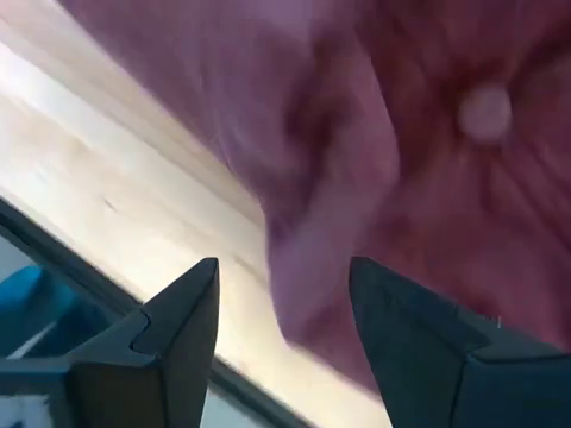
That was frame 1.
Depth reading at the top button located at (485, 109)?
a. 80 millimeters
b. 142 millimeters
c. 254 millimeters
b
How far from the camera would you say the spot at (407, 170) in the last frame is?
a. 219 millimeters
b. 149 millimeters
b
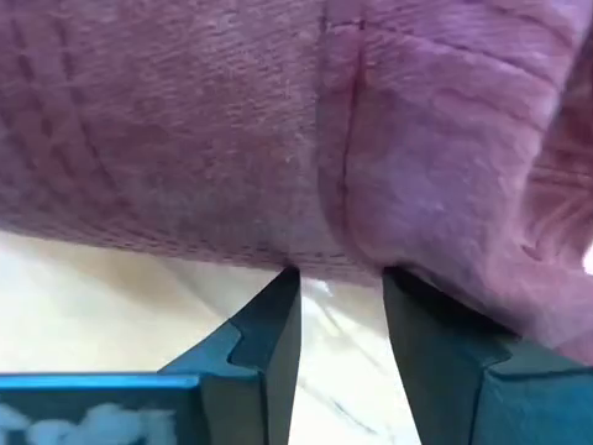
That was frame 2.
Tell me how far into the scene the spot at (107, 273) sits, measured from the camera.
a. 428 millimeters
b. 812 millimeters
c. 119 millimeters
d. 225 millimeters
c
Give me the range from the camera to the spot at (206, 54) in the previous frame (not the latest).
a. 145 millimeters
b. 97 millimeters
a
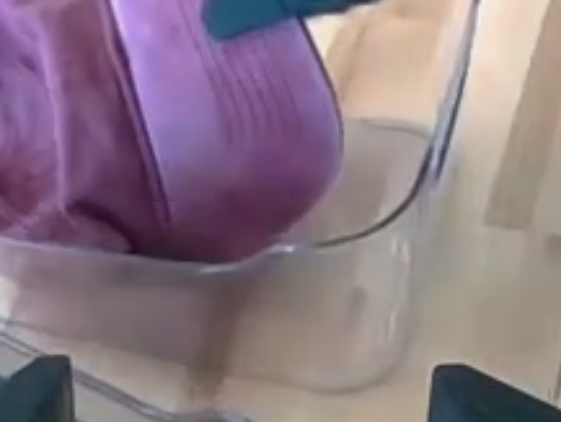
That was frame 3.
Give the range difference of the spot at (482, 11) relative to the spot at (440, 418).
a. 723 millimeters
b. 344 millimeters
b
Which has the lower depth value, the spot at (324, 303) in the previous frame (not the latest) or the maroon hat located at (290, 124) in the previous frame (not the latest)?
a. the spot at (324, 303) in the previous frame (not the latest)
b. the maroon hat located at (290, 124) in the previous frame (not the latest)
b
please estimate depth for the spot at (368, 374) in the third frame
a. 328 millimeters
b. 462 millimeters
a
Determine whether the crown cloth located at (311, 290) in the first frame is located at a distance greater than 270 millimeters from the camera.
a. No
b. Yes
a
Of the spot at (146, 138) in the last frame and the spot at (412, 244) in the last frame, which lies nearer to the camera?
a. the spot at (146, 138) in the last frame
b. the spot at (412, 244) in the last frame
a
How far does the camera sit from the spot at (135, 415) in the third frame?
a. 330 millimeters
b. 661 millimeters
a
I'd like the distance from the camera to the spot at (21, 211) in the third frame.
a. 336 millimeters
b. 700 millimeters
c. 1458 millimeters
a
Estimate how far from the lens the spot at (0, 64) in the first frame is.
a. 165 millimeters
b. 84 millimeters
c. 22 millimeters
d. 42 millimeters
a
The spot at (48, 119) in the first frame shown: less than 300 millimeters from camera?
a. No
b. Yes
b
